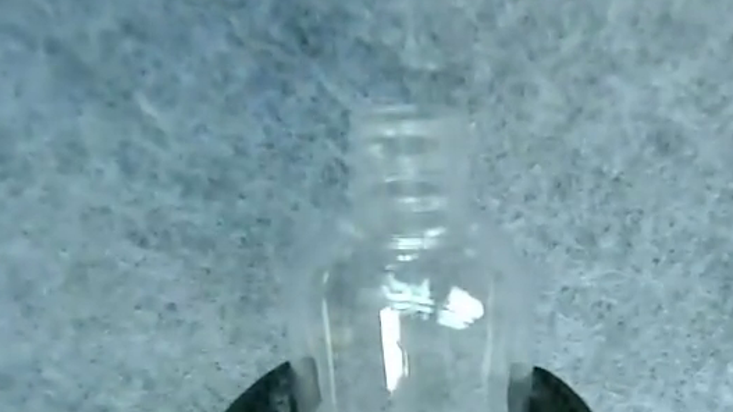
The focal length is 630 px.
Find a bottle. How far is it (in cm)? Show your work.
Pixel: (411, 322)
Opposite edges: (295, 352), (527, 352)
Apparent span = 527 - 295 = 232 px
Actual span ~ 5.5 cm
Distance = focal length * actual span / apparent span = 630 * 5.5 / 232 = 14.9 cm
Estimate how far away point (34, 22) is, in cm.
12.2
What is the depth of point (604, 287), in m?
0.150
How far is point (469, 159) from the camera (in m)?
0.135
